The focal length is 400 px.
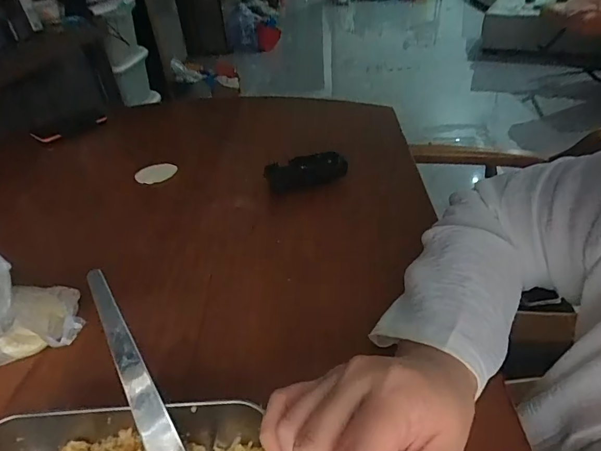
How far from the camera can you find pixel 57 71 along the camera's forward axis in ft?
3.613

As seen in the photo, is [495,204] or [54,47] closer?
[495,204]

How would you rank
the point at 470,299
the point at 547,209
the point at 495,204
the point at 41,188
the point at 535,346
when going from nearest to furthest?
the point at 470,299 < the point at 547,209 < the point at 495,204 < the point at 535,346 < the point at 41,188

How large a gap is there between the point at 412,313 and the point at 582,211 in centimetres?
14.1

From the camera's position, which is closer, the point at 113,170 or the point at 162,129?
the point at 162,129

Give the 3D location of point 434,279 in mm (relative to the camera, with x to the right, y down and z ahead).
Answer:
(107, 44, 321)

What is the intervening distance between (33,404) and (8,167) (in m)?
1.016

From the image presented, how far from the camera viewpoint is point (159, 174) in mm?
602

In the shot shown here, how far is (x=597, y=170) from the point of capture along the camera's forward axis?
0.922 ft

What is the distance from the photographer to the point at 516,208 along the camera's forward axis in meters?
0.353

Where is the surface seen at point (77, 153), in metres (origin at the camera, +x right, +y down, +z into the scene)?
(-0.639, -0.206, 1.143)

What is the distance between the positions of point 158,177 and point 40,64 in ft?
2.491

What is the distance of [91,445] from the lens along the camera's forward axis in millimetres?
268

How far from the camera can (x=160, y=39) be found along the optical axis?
8.289ft

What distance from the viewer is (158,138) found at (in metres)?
1.060

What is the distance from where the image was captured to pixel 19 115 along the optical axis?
104.5cm

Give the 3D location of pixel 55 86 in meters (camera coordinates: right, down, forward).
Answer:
(-0.668, -0.380, 1.088)

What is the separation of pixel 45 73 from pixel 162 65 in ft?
5.312

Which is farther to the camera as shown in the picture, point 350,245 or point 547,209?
point 350,245

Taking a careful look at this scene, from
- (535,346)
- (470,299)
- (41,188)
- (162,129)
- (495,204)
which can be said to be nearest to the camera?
(470,299)

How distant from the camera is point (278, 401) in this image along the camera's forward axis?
21.9 cm

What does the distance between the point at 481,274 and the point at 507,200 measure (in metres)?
0.093

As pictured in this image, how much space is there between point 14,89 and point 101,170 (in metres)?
0.285
